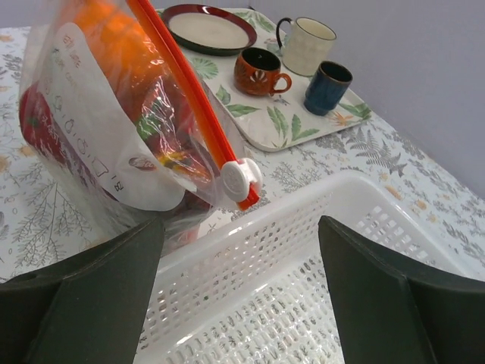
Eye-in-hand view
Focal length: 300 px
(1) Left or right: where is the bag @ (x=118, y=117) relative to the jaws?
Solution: Left
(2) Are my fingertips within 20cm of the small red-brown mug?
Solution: Nope
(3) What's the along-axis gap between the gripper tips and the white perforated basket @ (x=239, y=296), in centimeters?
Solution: 3.3cm
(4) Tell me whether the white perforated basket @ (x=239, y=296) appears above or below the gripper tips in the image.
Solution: Below
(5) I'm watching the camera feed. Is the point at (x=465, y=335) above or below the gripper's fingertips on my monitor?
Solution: Below
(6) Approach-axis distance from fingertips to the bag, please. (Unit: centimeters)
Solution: 4.7cm
